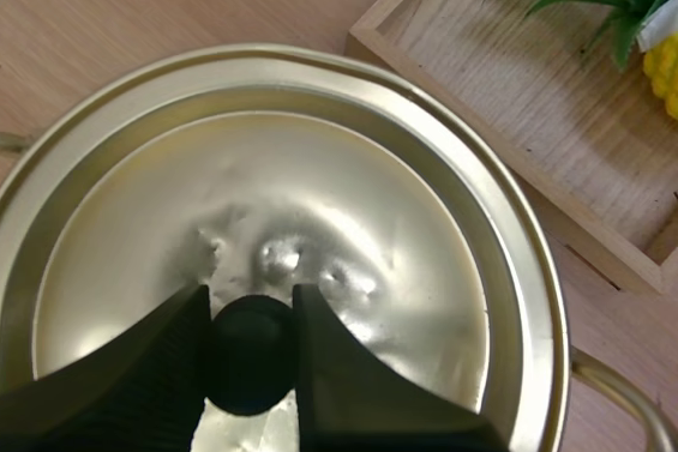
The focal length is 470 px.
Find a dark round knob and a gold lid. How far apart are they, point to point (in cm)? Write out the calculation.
Dark round knob: pixel (249, 373), depth ≈ 11.3 cm
Gold lid: pixel (283, 202), depth ≈ 14.1 cm
Offset in the image plane ≈ 4.1 cm
Depth offset = 14.1 - 11.3 = 2.8 cm
Straight-line distance = √(offset in the image plane² + depth offset²) = √(4.1² + 2.8²) = 5.0 cm
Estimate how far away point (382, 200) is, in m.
0.140
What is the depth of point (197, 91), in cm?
13.8
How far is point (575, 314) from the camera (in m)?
0.200
